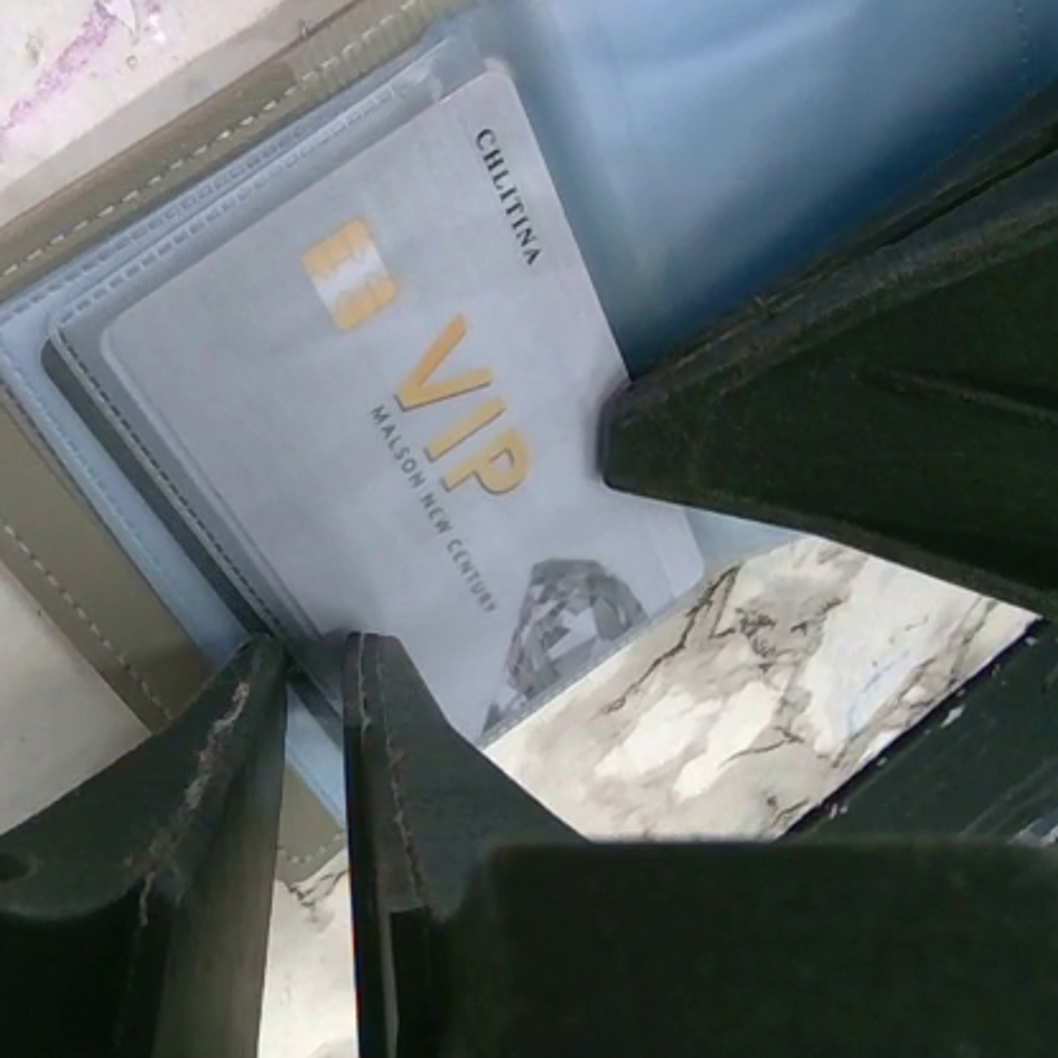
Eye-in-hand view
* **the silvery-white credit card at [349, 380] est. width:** 6.1 centimeters.
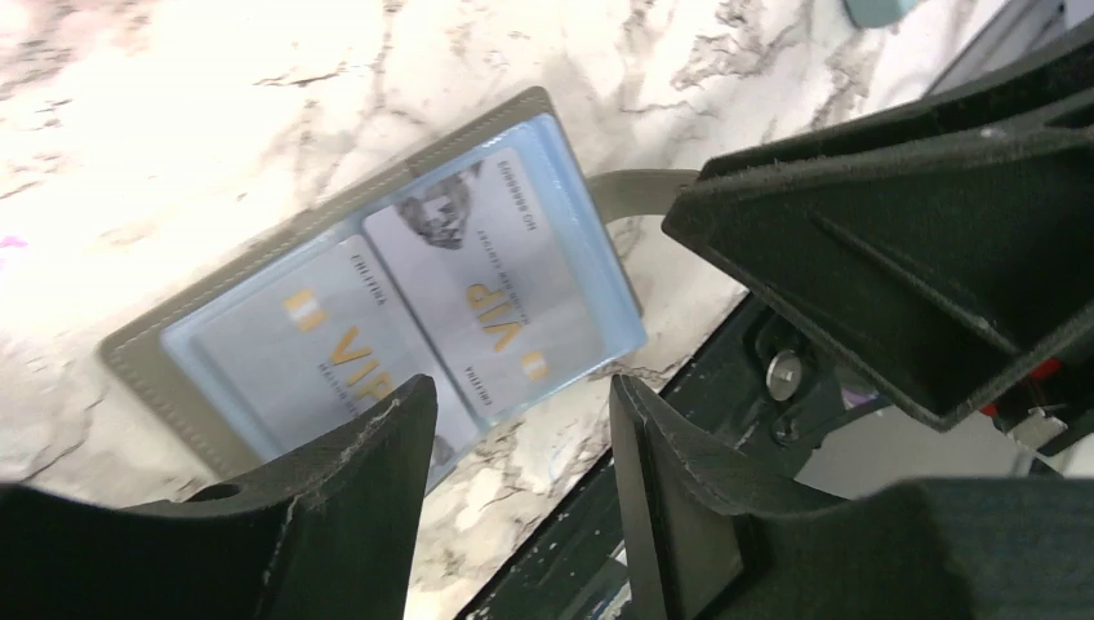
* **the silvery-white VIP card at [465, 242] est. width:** 5.4 centimeters.
